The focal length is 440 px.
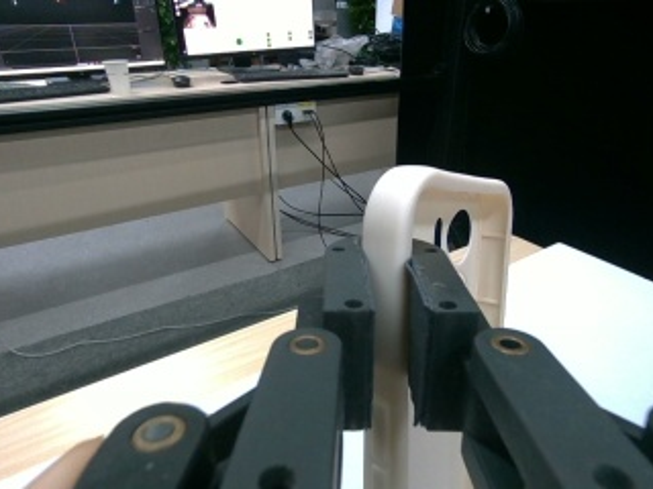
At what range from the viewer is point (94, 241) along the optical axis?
7.108 feet

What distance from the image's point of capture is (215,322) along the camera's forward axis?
5.180 feet

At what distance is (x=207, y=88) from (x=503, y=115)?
0.864 m

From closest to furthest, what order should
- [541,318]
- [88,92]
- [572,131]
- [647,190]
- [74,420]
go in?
[74,420] → [541,318] → [647,190] → [572,131] → [88,92]

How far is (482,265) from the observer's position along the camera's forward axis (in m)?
0.183

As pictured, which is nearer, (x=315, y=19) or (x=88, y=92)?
(x=88, y=92)

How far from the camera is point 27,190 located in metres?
1.378

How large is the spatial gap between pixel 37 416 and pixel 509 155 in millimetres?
1303

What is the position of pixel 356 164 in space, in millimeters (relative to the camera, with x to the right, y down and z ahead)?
(132, -354, 1946)

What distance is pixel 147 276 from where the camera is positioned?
1880 mm

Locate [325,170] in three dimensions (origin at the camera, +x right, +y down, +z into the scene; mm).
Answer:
(-3, -315, 1878)

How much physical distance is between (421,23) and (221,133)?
30.35 inches

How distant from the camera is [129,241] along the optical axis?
216.3 cm

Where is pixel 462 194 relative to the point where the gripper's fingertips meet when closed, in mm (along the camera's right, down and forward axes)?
(33, -25, 39)

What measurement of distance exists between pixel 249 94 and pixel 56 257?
55.67 inches

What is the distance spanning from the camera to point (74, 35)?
5.243ft

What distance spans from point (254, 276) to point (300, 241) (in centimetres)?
33.8

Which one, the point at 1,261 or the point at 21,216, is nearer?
the point at 21,216

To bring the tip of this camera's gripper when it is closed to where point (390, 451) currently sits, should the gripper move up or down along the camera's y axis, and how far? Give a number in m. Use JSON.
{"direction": "down", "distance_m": 0.041}

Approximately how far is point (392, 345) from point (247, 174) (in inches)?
66.54

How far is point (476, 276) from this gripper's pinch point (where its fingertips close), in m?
0.086

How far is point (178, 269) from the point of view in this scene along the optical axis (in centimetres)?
191.9

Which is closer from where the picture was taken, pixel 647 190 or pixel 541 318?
pixel 541 318

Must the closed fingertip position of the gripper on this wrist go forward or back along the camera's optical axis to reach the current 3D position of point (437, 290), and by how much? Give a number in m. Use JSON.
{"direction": "back", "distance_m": 0.028}

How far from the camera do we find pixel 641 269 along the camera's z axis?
107.9 cm

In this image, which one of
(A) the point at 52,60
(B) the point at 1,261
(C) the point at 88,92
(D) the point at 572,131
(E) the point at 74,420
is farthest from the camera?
(B) the point at 1,261

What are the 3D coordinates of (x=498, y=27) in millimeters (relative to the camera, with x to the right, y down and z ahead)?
(491, -618, 1234)
